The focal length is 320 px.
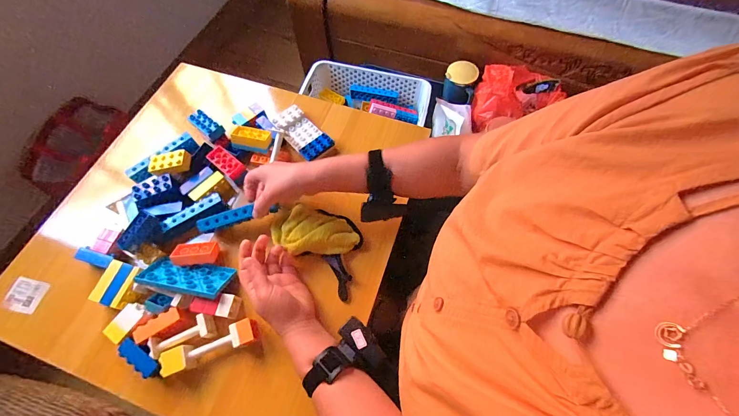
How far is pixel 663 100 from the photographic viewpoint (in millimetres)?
202

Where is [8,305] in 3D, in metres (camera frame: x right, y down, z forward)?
(-0.575, 0.154, 0.504)

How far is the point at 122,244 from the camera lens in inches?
19.44

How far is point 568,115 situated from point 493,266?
14.8cm

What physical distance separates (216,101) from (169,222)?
1.060m

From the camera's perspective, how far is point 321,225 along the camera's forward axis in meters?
0.506

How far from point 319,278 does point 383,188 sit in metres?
0.180

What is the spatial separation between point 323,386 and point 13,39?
1.435 m

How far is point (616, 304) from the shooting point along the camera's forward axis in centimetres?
17.5

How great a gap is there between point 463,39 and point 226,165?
68.2 cm

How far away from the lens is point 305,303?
1.521 ft

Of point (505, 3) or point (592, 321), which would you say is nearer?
point (592, 321)

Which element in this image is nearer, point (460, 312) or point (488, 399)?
point (488, 399)

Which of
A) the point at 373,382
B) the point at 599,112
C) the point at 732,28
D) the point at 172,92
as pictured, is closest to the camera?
the point at 599,112

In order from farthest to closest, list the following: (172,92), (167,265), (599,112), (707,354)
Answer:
1. (172,92)
2. (167,265)
3. (599,112)
4. (707,354)

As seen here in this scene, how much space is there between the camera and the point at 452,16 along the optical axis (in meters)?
0.813

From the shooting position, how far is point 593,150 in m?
0.219

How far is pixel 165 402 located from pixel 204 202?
11.67 inches

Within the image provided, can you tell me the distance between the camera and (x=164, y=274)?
489mm

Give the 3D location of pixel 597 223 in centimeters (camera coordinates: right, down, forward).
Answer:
(14.1, 1.0, 19.6)

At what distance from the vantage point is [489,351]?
22.0 cm

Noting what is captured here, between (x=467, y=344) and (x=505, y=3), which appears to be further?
(x=505, y=3)

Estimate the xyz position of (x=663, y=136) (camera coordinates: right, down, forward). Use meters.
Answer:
(0.176, -0.043, 0.189)
